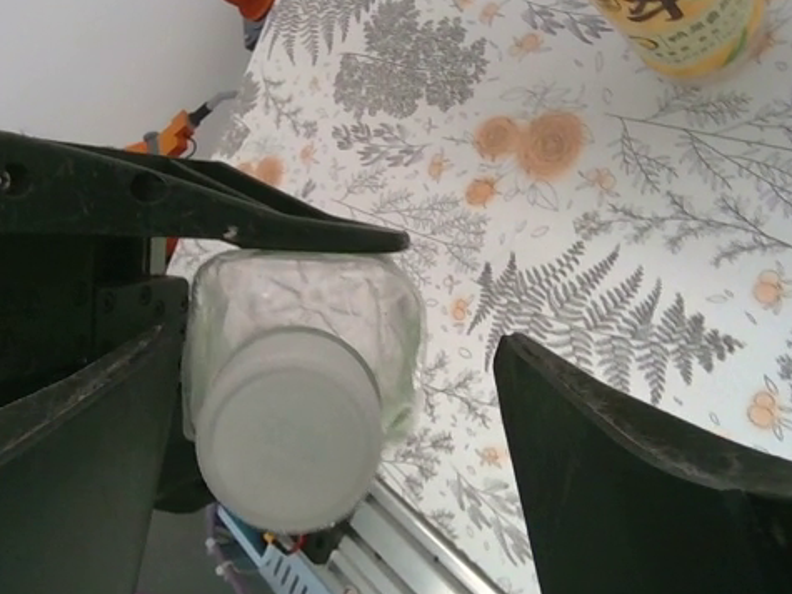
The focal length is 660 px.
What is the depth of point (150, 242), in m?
0.22
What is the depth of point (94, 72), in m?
0.65
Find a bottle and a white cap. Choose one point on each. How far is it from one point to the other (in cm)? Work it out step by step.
Bottle: pixel (304, 341), depth ≈ 11.5 cm
White cap: pixel (290, 436), depth ≈ 10.8 cm
Offset across the image ≈ 1.5 cm
Depth offset = 11.5 − 10.8 = 0.7 cm
Total distance = √(offset across the image² + depth offset²) = √(1.5² + 0.7²) = 1.7 cm
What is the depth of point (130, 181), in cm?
16.5
